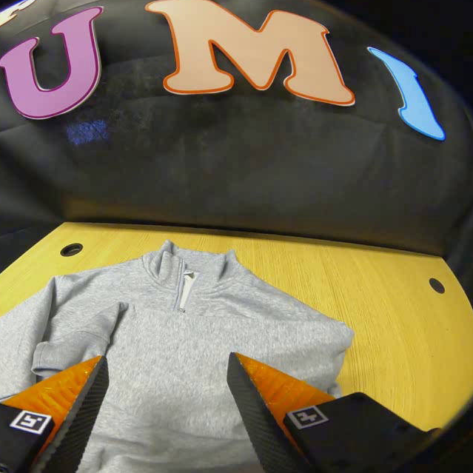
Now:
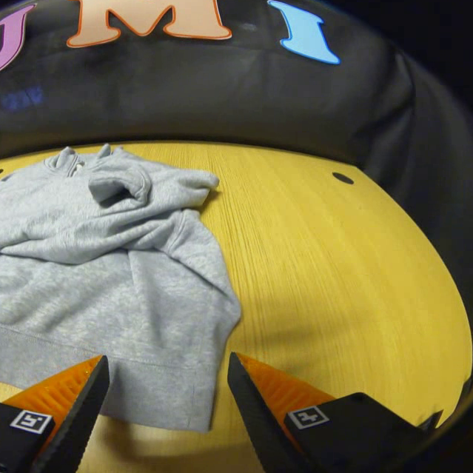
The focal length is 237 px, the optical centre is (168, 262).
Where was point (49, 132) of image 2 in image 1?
[137, 205]
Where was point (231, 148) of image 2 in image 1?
[342, 251]
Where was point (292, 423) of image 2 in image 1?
on the gripper
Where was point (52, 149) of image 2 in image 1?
[140, 227]
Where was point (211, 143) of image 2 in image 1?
[321, 241]
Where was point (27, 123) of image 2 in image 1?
[110, 190]
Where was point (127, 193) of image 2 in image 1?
hidden
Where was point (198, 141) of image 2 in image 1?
[308, 237]
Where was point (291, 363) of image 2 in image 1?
out of view
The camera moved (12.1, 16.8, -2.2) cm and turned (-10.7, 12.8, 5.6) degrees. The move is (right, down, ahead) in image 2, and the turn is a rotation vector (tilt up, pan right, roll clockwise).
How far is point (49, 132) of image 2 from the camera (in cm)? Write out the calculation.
Match in image 1: (137, 205)
Lens distortion: too large to triangulate
Depth: about 49.3 cm
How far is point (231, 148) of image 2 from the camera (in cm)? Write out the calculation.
Match in image 1: (342, 251)
Lens distortion: too large to triangulate
Depth: about 50.1 cm
